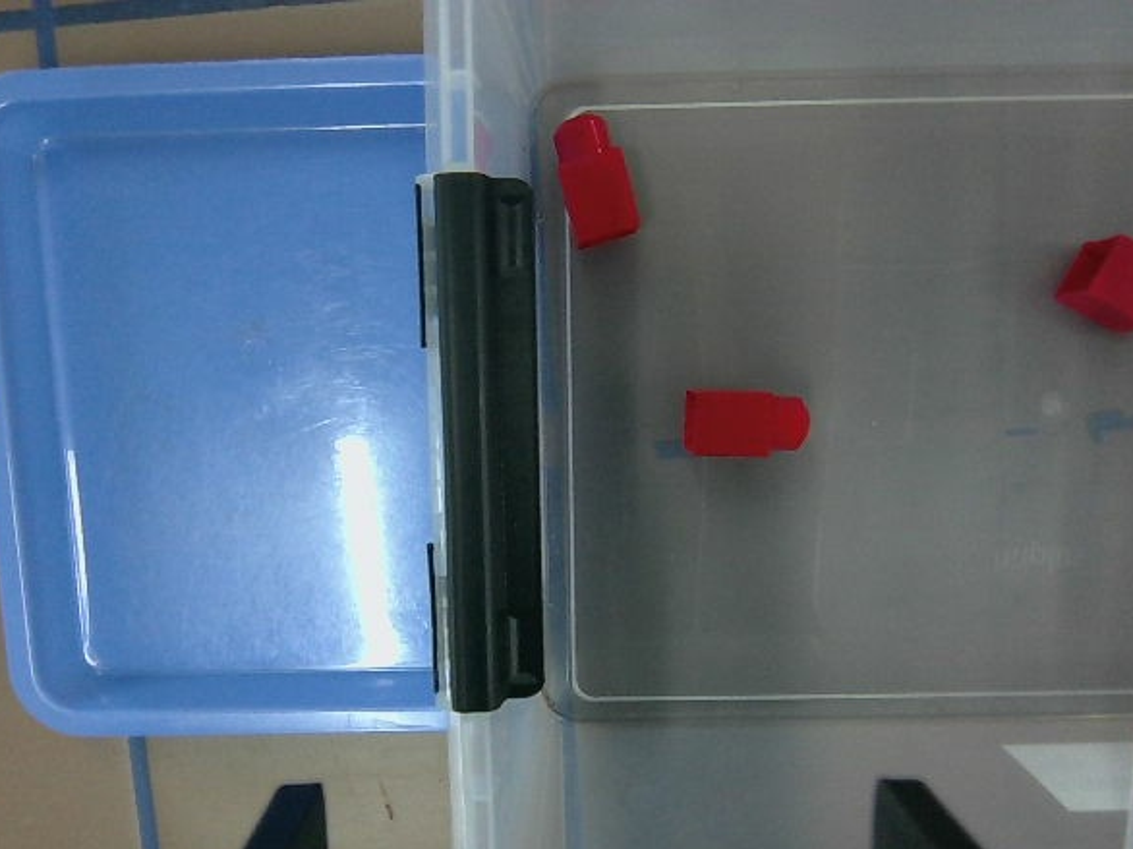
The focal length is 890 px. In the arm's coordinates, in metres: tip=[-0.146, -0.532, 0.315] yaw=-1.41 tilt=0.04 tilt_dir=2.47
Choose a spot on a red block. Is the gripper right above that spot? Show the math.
Red block: pixel (594, 175)
Spot straight below the gripper: (577, 498)
Error right in the picture ≈ 0.009 m
Error up in the picture ≈ 0.159 m
Picture right, in the arm's axes = (cos(yaw), sin(yaw)) = (cos(-1.41), sin(-1.41)) = (0.160, -0.987)
Picture up, in the arm's axes = (-sin(yaw), cos(yaw)) = (0.987, 0.160)
Move = error right × picture right + error up × picture up = 0.009 × (0.160, -0.987) + 0.159 × (0.987, 0.160) = (0.158, 0.017) m
Goal = tip + move = (-0.146, -0.532) + (0.158, 0.017) = (0.012, -0.515) m
Length of the move = √(0.158² + 0.017²) = 0.159 m
Lined up (within 0.02 m)? 0.159 ≥ 0.02, so no
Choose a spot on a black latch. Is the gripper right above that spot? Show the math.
Black latch: pixel (478, 265)
Spot straight below the gripper: (577, 498)
Error right in the picture ≈ -0.034 m
Error up in the picture ≈ 0.106 m
Picture right, in the arm's axes = (cos(yaw), sin(yaw)) = (cos(-1.41), sin(-1.41)) = (0.160, -0.987)
Picture up, in the arm's axes = (-sin(yaw), cos(yaw)) = (0.987, 0.160)
Move = error right × picture right + error up × picture up = -0.034 × (0.160, -0.987) + 0.106 × (0.987, 0.160) = (0.099, 0.051) m
Goal = tip + move = (-0.146, -0.532) + (0.099, 0.051) = (-0.047, -0.481) m
Length of the move = √(0.099² + 0.051²) = 0.111 m
Lined up (within 0.02 m)? 0.111 ≥ 0.02, so no
